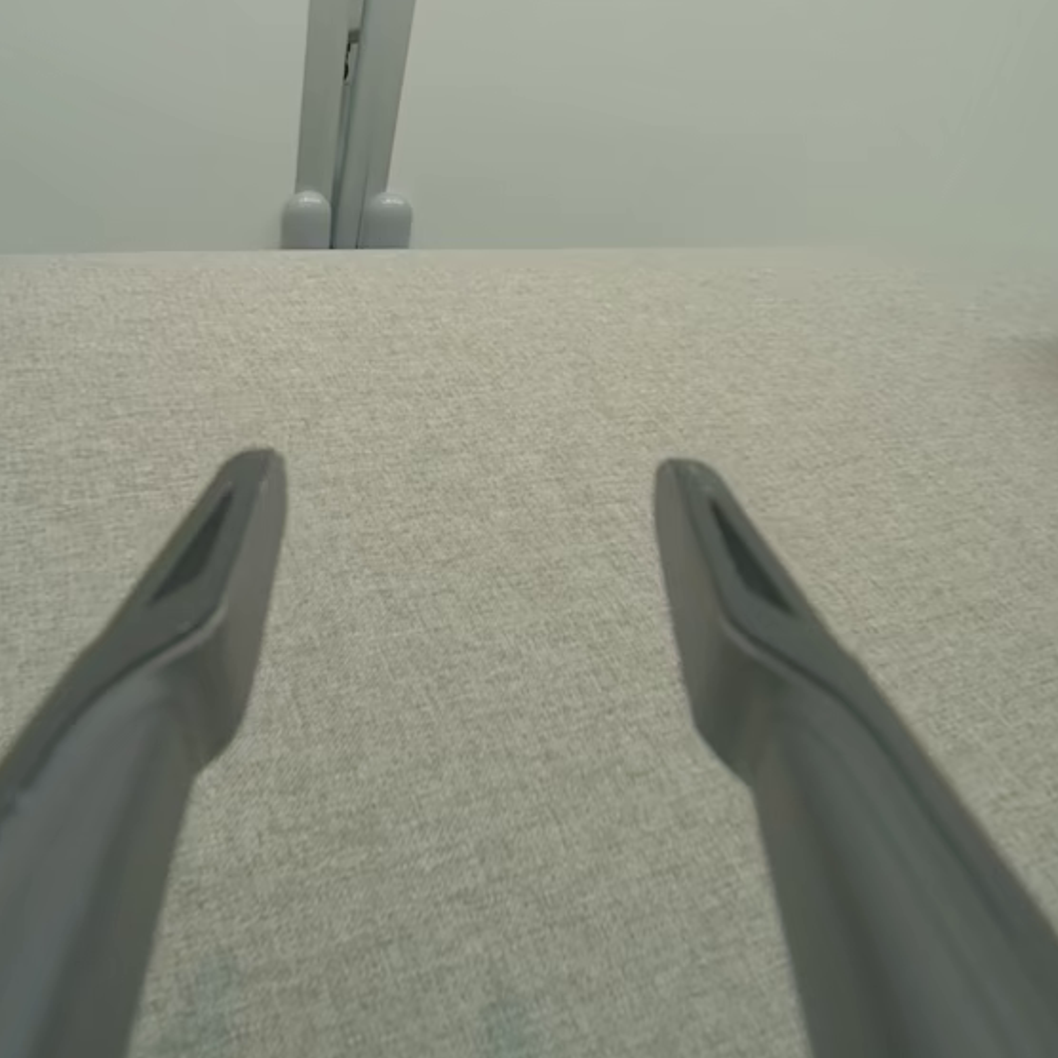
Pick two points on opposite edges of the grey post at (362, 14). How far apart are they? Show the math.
Physical size ≈ 7.7 cm
Edge pixels: (309, 10), (413, 19)
Size in the image = √((413 - 309)² + (19 - 10)²) = 104 px
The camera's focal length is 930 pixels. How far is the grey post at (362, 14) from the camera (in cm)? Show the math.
Distance from the camera = focal length × physical size / size in the image = 930 × 7.7 / 104 = 68.9 cm
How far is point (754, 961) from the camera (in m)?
0.16
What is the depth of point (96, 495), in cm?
22.5
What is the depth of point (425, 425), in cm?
27.2
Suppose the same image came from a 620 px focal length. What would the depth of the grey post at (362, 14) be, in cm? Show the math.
Distance from the camera = focal length × physical size / size in the image = 620 × 7.7 / 104 = 45.9 cm
